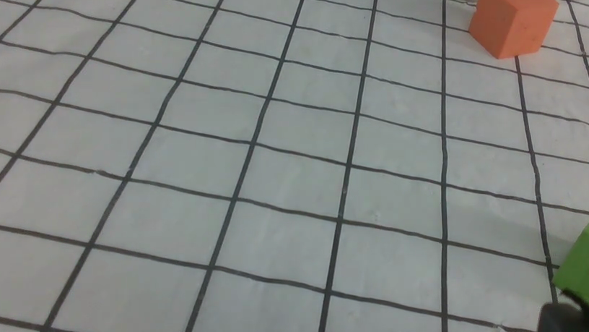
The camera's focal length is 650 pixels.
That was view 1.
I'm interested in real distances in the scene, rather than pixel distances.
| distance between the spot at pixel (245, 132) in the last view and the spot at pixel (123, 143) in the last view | 0.057 metres |
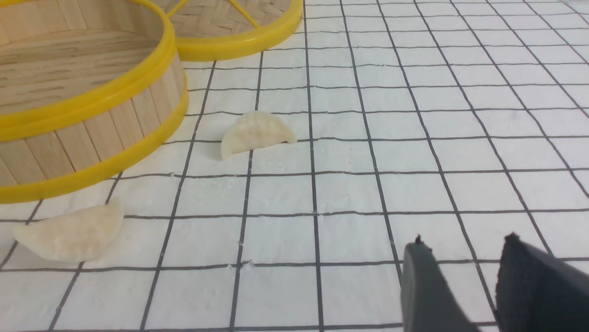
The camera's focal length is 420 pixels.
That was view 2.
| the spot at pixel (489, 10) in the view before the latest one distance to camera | 0.407 metres |
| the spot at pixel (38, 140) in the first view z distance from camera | 0.295 metres |
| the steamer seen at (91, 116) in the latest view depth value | 0.277 metres |
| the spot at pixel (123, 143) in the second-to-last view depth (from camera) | 0.302 metres |
